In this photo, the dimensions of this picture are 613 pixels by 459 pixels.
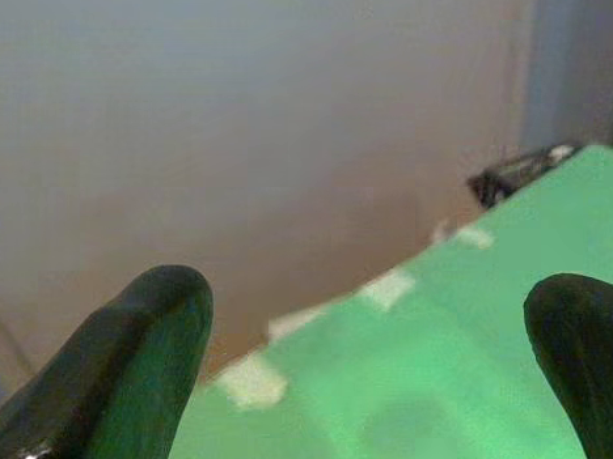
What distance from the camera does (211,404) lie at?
381mm

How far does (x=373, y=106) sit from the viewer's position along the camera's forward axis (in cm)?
81.3

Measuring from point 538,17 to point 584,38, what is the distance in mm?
124

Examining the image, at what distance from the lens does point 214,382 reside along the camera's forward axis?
1.306ft

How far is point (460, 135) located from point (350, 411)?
26.02 inches

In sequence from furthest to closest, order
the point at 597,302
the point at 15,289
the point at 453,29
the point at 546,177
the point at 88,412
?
the point at 453,29, the point at 15,289, the point at 546,177, the point at 597,302, the point at 88,412

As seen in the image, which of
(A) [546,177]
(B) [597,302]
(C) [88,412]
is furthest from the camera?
(A) [546,177]

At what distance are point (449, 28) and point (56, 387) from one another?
85.9cm

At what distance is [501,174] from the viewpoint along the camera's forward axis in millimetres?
589

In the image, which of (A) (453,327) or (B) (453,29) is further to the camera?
(B) (453,29)

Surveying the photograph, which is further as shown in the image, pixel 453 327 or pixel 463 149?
pixel 463 149

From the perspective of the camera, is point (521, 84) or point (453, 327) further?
point (521, 84)

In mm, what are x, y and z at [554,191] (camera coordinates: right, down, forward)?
(258, -39, 541)

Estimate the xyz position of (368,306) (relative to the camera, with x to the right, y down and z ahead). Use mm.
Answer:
(52, 65, 439)

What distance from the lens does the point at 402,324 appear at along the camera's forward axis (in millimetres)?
416

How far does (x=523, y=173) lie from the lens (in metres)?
0.58

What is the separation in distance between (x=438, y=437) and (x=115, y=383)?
306 millimetres

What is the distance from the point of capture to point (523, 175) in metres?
0.58

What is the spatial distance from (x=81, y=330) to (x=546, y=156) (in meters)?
0.62

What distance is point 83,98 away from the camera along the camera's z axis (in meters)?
0.62

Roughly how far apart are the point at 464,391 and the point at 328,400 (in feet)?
0.31

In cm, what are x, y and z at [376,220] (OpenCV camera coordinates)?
(12.0, -1.4, 90.5)

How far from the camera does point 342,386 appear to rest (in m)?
0.38
